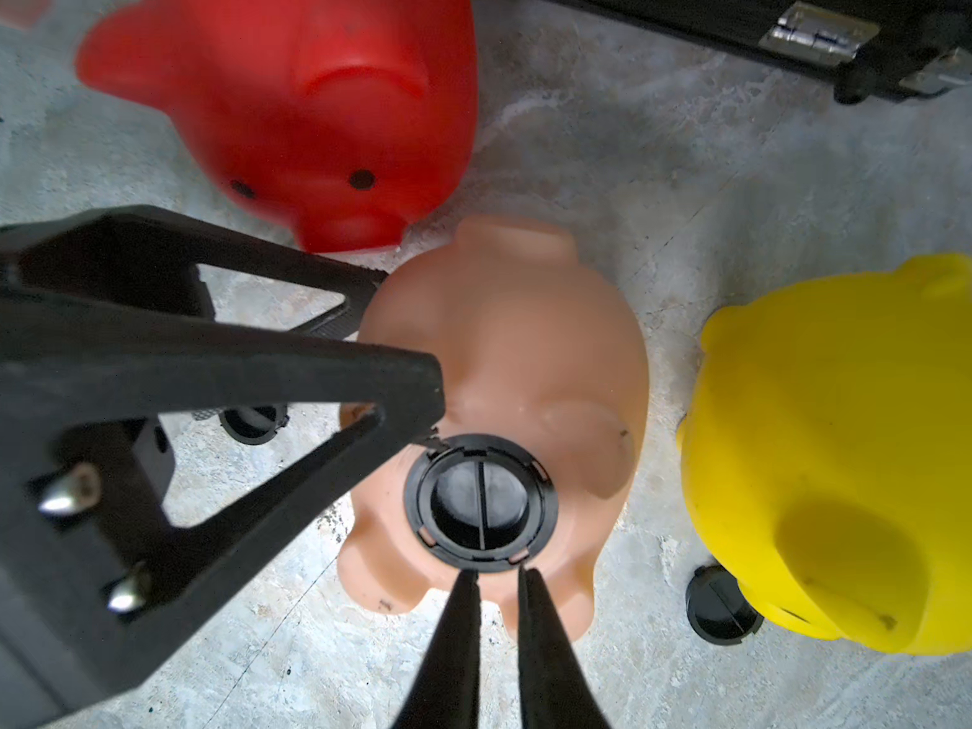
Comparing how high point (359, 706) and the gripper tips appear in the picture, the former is lower.
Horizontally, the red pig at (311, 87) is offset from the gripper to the left.
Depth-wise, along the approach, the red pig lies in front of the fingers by 60 millimeters.
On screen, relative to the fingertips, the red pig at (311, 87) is higher.
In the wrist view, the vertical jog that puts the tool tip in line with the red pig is 97 millimeters up.
